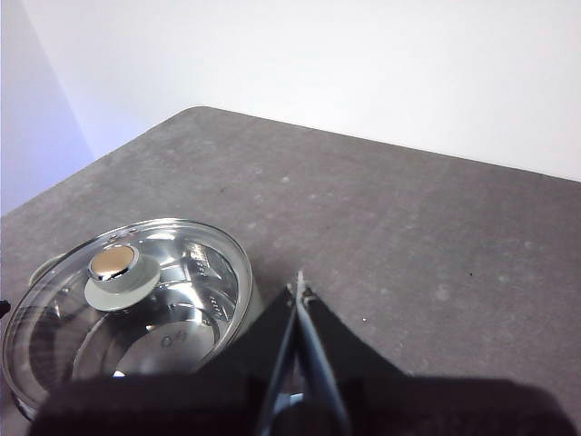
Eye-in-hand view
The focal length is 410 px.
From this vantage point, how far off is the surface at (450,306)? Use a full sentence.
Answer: The surface at (450,306) has a depth from the camera of 52.2 centimetres.
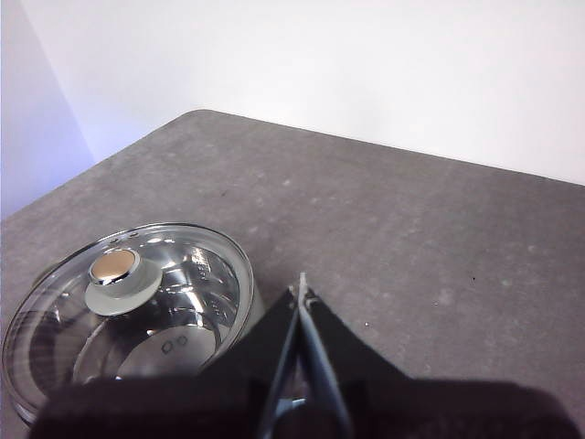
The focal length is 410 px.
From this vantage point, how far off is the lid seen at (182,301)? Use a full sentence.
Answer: The lid seen at (182,301) has a depth from the camera of 52.6 centimetres.
